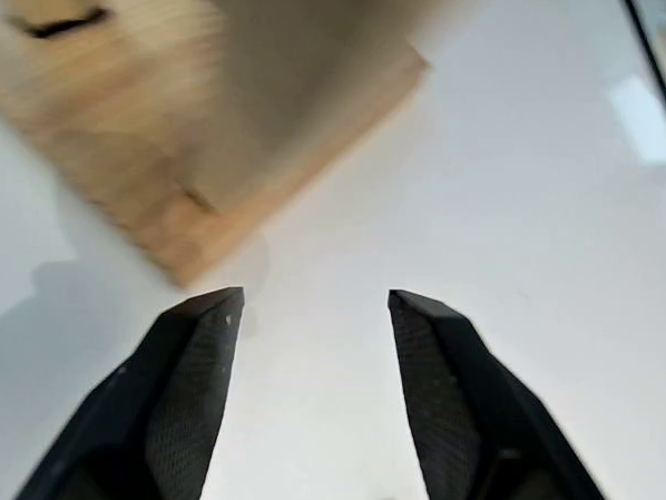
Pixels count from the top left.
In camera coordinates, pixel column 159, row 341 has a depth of 0.066 m.
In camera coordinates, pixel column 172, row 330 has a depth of 0.069 m.
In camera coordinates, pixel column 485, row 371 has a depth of 0.061 m.
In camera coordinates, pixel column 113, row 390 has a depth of 0.059 m.
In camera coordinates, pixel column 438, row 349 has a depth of 0.066 m.
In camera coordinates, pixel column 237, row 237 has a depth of 0.169 m.
